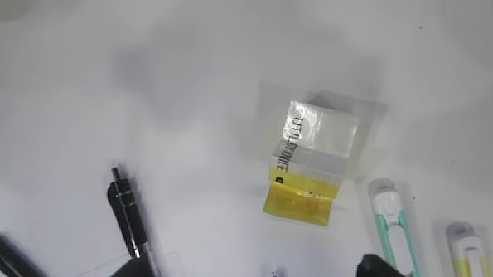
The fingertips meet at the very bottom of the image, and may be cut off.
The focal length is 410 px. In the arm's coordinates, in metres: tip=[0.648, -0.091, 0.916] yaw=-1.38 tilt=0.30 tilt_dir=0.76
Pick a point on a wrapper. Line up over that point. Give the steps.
Wrapper: pixel (309, 168)
Where the gripper would land: (279, 191)
Gap right in the picture ≈ 0.017 m
Gap up in the picture ≈ 0.017 m
Picture right, in the arm's axes = (cos(yaw), sin(yaw)) = (cos(-1.38), sin(-1.38)) = (0.190, -0.982)
Picture up, in the arm's axes = (-sin(yaw), cos(yaw)) = (0.982, 0.190)
Move = gap right × picture right + gap up × picture up = 0.017 × (0.190, -0.982) + 0.017 × (0.982, 0.190) = (0.020, -0.013) m
New position = tip + move = (0.648, -0.091) + (0.020, -0.013) = (0.668, -0.104) m
Length of the move = √(0.020² + (-0.013)²) = 0.024 m
Lined up to begin with (within 0.02 m)? 0.024 ≥ 0.02, so no
